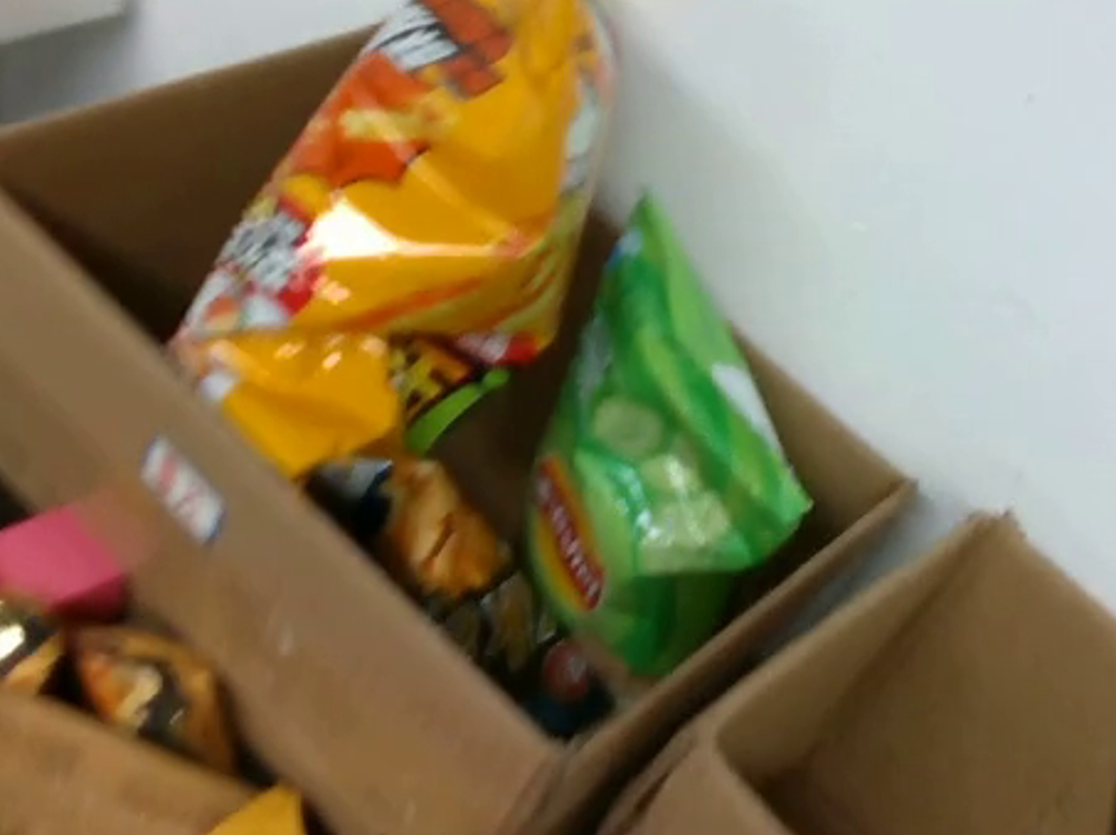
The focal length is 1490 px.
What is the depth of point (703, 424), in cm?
52.5
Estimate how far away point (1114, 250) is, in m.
0.491
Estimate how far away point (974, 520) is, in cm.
53.8
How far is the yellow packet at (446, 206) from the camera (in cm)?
52.3
